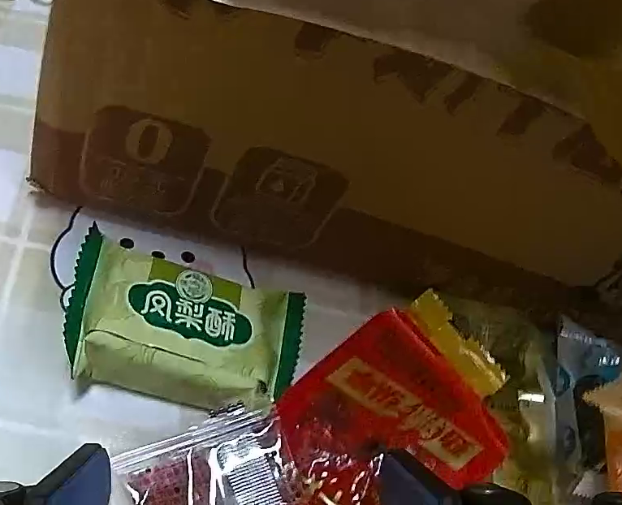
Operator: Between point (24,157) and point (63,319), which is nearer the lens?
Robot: point (63,319)
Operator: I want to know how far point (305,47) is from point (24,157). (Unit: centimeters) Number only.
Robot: 11.7
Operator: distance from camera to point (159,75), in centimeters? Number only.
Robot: 16.1
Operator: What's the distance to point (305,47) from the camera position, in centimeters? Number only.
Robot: 15.6
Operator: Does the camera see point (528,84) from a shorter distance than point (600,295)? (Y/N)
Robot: Y
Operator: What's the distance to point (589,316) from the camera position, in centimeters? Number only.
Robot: 26.8
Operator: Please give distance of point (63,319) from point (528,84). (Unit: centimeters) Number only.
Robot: 15.3
